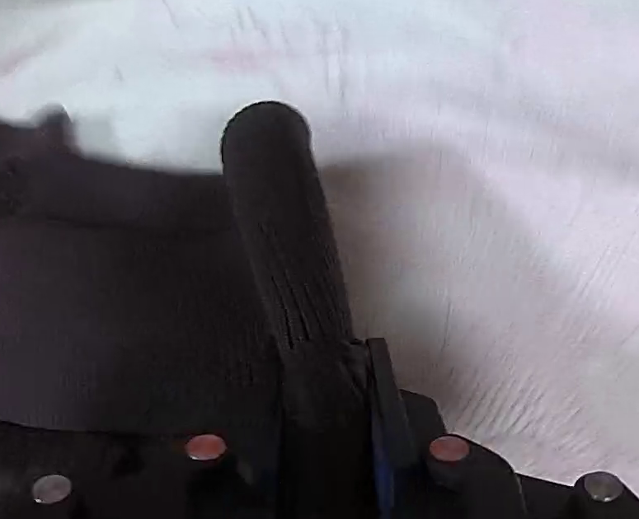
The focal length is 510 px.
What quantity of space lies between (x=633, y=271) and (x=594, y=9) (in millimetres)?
183

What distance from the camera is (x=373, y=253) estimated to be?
0.631 feet

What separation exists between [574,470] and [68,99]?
31.4cm

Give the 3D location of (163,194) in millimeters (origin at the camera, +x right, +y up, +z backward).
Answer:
(-62, 25, -194)

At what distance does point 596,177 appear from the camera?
194 mm

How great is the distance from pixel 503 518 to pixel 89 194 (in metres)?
0.191

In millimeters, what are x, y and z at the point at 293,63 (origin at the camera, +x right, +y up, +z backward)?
(-13, 102, -250)

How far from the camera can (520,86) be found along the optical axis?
8.87 inches

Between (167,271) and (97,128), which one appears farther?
(97,128)

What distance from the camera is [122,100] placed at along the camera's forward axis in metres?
0.258

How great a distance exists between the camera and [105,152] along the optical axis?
0.240 m

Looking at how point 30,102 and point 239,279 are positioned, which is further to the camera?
point 30,102

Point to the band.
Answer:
(23, 296)

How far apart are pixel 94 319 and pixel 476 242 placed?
140mm

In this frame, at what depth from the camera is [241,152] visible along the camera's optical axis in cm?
14.6

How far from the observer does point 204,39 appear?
272 mm

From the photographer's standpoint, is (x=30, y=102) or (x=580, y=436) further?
(x=30, y=102)

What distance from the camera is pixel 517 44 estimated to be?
0.241 metres
